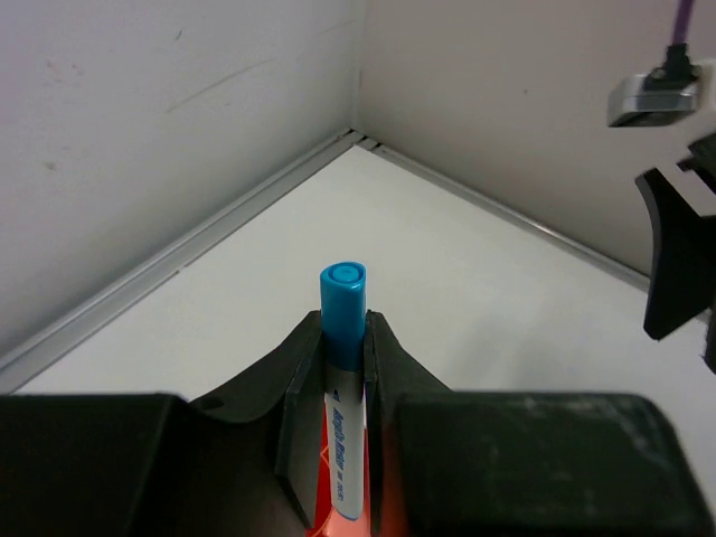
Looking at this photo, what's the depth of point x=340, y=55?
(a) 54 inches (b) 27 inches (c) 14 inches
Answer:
(b) 27 inches
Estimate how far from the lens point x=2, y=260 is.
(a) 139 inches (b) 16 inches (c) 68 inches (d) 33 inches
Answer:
(b) 16 inches
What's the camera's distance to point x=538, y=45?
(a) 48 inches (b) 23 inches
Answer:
(b) 23 inches
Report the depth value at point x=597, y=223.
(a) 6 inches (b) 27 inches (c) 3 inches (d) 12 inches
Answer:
(b) 27 inches
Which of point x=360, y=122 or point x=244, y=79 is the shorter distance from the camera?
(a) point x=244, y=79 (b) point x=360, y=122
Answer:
(a) point x=244, y=79
